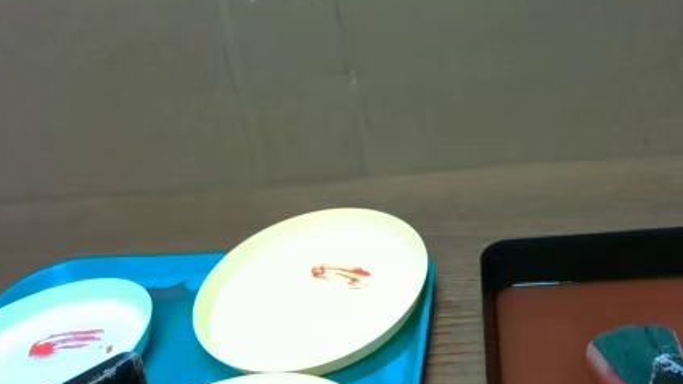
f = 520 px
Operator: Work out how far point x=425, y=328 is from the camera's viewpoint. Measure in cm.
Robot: 36.1 cm
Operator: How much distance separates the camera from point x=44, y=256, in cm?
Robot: 63.0 cm
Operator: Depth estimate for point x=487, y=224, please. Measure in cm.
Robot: 49.3 cm
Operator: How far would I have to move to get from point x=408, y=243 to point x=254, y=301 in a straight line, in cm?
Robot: 13.4 cm
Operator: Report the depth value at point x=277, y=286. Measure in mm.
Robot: 444 mm
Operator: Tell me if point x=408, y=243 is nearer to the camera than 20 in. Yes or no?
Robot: yes
